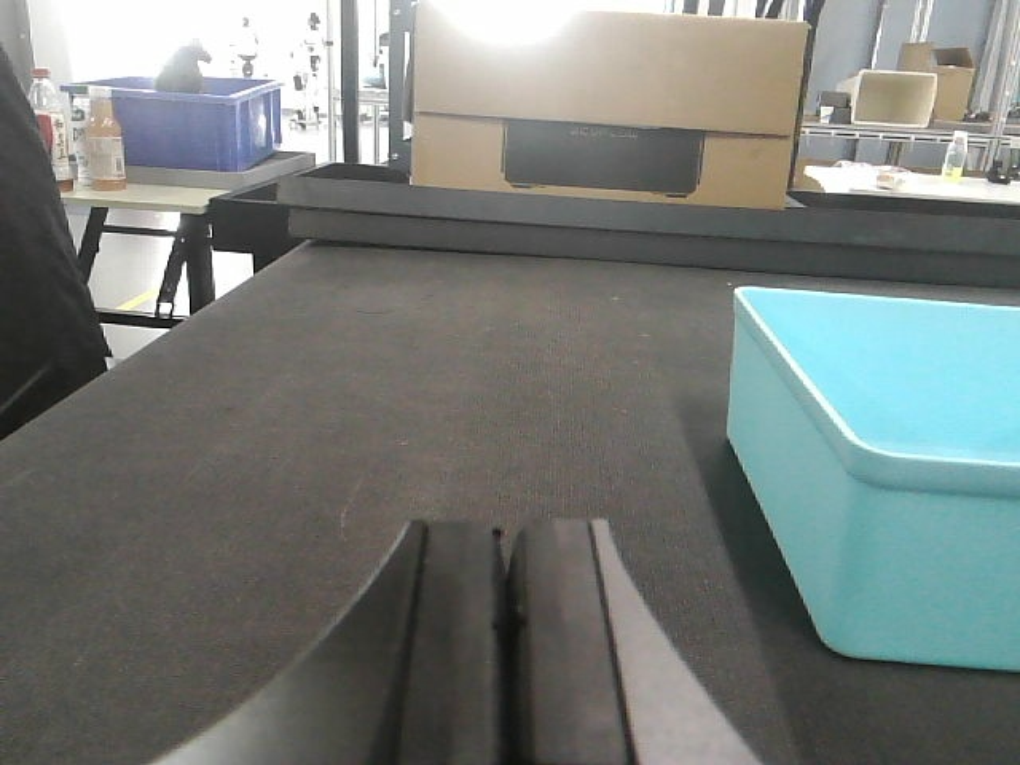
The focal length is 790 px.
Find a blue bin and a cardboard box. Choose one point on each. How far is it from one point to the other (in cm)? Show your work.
Blue bin: at (926, 550), depth ≈ 30.8 cm
Cardboard box: at (639, 107), depth ≈ 92.8 cm
Offset in the image plane ≈ 36.1 cm
Depth offset = 92.8 − 30.8 = 62.0 cm
Straight-line distance = √(offset in the image plane² + depth offset²) = √(36.1² + 62.0²) = 71.7 cm
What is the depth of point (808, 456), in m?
0.353
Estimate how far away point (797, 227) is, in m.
0.927
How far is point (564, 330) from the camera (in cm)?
71.4
